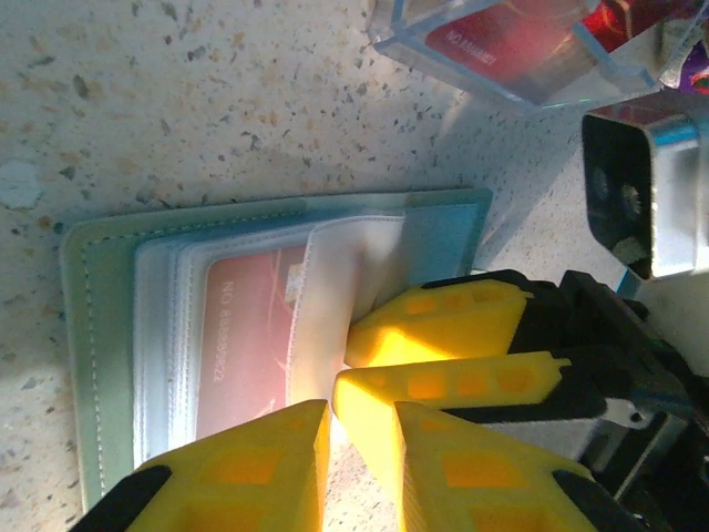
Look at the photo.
What depth does the camera see pixel [26, 156] at?
[A] 5 cm
[B] 7 cm
-> B
What depth does the camera see the card holder at pixel [106, 331] at?
[A] 15 cm
[B] 9 cm
[C] 24 cm
-> B
What depth does the camera see the red card at pixel [249, 345] at?
[A] 11 cm
[B] 20 cm
-> A
What depth does the camera see pixel [58, 412] at?
[A] 9 cm
[B] 6 cm
-> A
What depth does the camera see pixel [437, 142] at?
[A] 11 cm
[B] 22 cm
[C] 32 cm
[D] 15 cm
-> D
What depth does the camera see pixel [613, 123] at?
[A] 17 cm
[B] 7 cm
[C] 26 cm
[D] 11 cm
-> D
What's the distance to pixel [411, 305] from the camera position?
[A] 7 cm
[B] 15 cm
-> B
